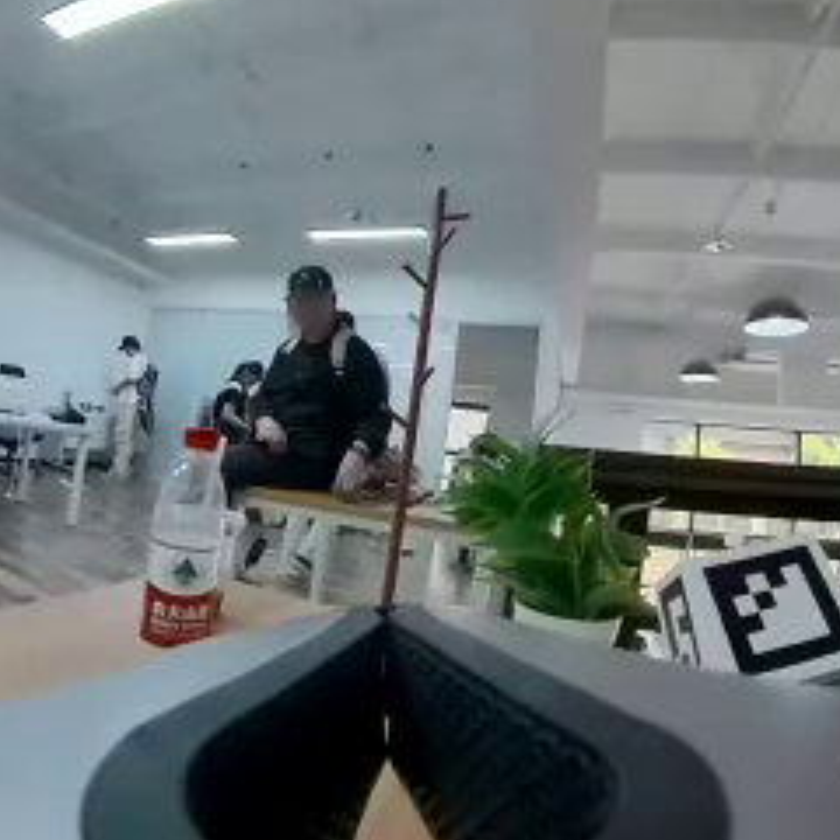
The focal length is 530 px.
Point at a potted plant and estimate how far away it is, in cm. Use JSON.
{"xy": [568, 565], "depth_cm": 45.6}
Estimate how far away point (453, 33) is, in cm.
341.6
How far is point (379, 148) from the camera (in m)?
5.08
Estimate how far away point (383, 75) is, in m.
3.97
